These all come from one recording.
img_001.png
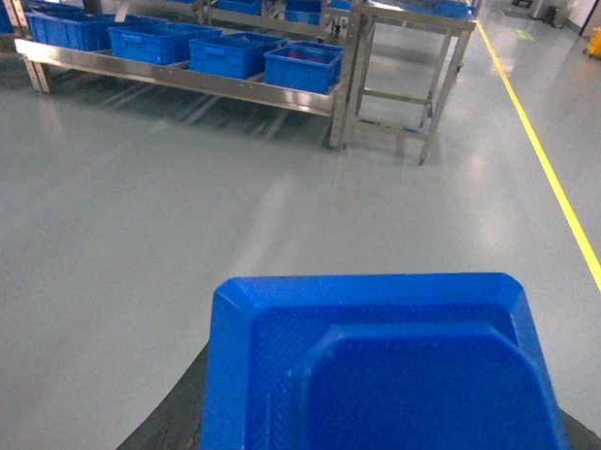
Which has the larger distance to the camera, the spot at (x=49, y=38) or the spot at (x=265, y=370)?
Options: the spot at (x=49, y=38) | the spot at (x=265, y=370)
the spot at (x=49, y=38)
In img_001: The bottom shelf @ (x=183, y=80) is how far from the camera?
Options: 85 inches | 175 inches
85 inches
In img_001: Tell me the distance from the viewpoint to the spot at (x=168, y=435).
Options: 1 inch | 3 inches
3 inches
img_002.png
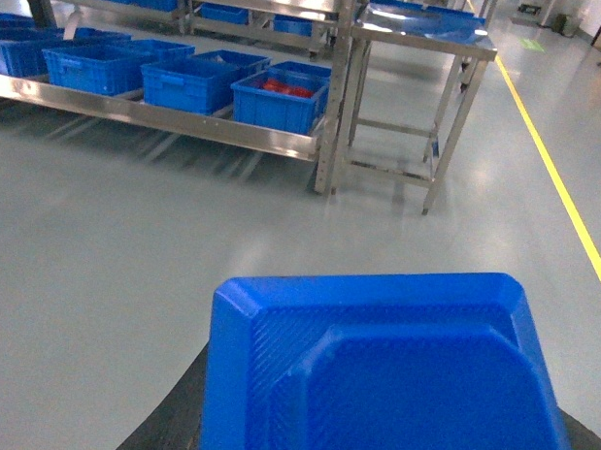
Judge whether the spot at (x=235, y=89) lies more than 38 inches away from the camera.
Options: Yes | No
Yes
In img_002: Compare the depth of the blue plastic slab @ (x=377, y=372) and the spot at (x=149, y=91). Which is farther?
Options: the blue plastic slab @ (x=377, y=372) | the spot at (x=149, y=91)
the spot at (x=149, y=91)
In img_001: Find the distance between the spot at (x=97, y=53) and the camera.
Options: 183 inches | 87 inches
87 inches
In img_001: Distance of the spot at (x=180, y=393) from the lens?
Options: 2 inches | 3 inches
3 inches
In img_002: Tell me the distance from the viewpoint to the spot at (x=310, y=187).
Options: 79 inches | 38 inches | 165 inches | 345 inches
79 inches
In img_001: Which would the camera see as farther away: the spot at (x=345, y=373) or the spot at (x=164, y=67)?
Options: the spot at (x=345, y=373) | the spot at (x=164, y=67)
the spot at (x=164, y=67)
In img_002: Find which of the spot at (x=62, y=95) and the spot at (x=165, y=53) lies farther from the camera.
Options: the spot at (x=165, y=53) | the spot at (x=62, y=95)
the spot at (x=165, y=53)
